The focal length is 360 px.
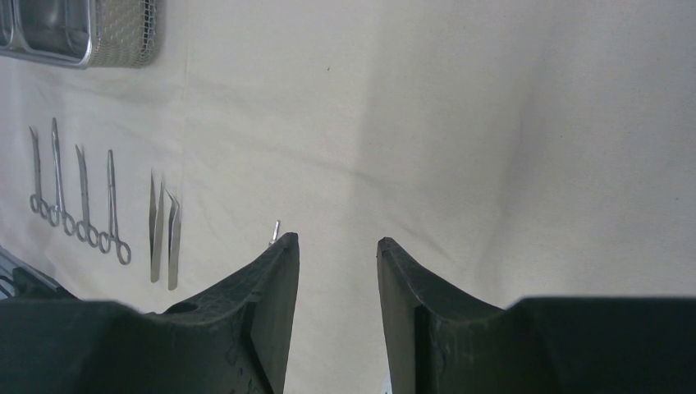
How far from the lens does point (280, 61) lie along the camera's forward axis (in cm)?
28.1

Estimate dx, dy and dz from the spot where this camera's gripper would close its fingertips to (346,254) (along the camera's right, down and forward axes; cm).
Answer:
(0.5, 2.4, 13.2)

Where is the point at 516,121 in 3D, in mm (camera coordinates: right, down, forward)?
(102, -47, 208)

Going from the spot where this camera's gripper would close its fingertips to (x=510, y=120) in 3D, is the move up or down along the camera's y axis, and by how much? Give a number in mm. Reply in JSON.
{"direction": "up", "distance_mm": 66}

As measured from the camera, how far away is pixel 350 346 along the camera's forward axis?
295 mm

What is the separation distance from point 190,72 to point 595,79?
1.045 feet

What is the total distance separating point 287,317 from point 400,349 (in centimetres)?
4.4

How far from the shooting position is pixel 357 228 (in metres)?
0.273

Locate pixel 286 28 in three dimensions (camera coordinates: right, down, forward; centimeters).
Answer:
(-4.4, -13.4, 27.3)

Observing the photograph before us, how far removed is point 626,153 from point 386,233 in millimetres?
149

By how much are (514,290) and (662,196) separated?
9.3 cm

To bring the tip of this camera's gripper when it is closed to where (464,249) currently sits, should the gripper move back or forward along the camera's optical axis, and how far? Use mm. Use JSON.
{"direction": "forward", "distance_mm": 86}

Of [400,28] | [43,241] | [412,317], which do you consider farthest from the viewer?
[43,241]

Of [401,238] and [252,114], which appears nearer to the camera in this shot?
[401,238]

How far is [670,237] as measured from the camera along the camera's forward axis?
18.2 centimetres

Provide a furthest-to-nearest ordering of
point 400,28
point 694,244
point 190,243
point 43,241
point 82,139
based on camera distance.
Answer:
point 43,241 → point 82,139 → point 190,243 → point 400,28 → point 694,244

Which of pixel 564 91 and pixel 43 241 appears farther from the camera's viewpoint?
pixel 43 241

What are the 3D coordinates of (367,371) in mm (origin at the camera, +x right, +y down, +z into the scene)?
(19, 140, 291)

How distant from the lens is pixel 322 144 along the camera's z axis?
275mm

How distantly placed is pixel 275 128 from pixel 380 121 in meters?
0.094

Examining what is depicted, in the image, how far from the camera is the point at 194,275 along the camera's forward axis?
379 millimetres

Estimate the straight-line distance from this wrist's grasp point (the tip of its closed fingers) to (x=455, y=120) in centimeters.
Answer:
12.6

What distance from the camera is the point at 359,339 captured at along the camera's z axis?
0.289 meters

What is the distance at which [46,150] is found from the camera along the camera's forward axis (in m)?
0.495

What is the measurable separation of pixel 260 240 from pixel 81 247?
336 millimetres

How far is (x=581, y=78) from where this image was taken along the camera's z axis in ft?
0.622

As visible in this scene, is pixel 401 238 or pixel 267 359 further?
pixel 401 238
